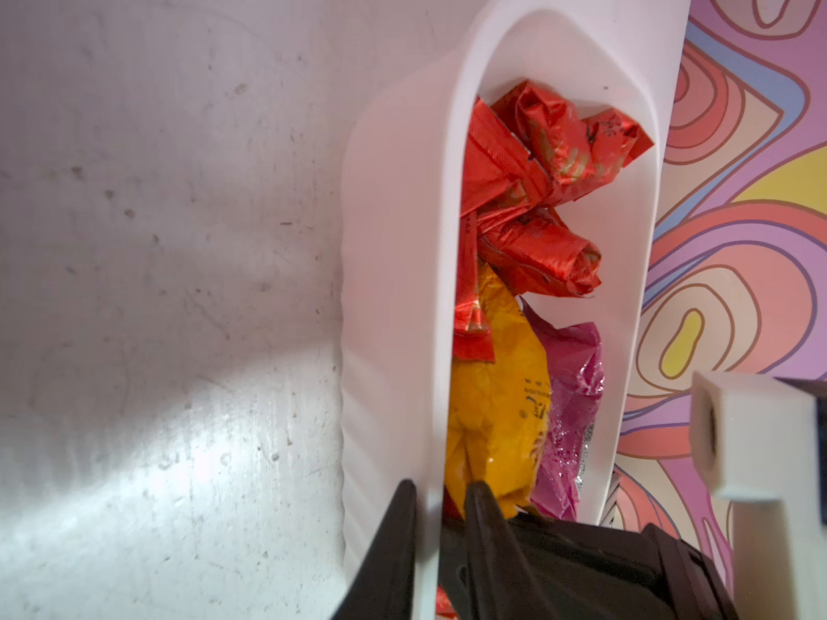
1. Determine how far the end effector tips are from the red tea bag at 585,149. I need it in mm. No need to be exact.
133 mm
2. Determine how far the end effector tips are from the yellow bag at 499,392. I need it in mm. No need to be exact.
54 mm
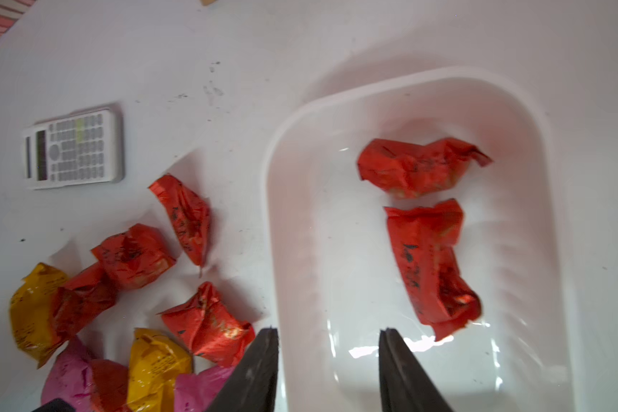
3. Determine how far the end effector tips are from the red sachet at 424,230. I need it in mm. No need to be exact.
103 mm
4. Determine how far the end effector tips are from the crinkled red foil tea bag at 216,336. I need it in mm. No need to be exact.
175 mm
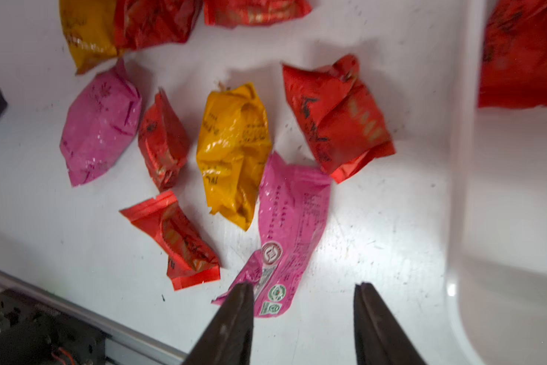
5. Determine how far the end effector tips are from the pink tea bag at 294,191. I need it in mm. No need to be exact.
92 mm
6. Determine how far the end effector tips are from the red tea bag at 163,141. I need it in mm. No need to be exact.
166 mm
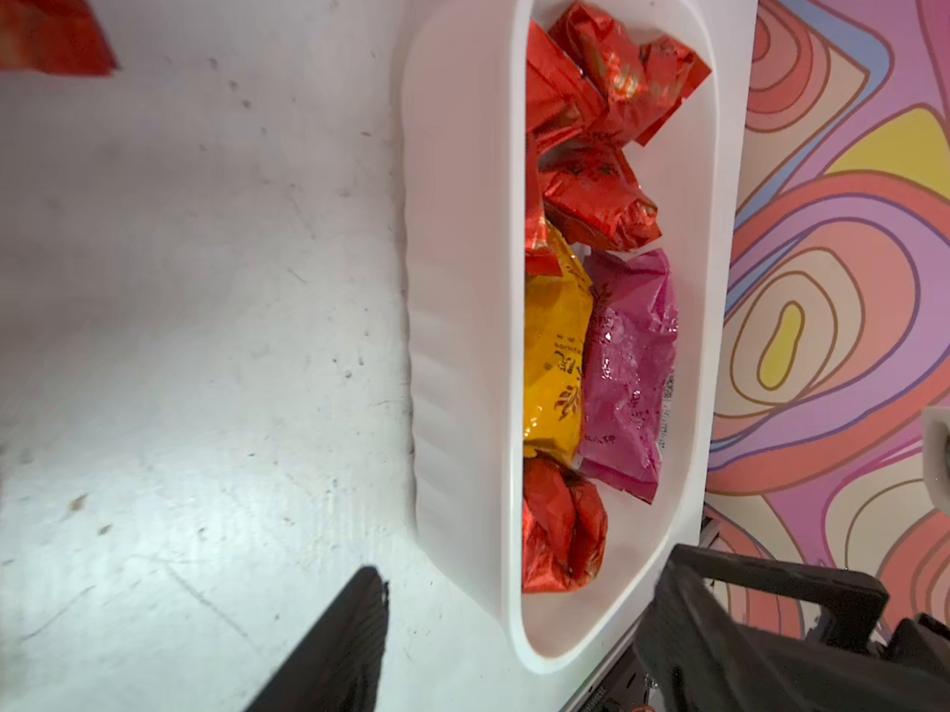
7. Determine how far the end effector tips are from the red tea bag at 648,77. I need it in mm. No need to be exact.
189 mm
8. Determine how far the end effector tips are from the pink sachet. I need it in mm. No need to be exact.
179 mm
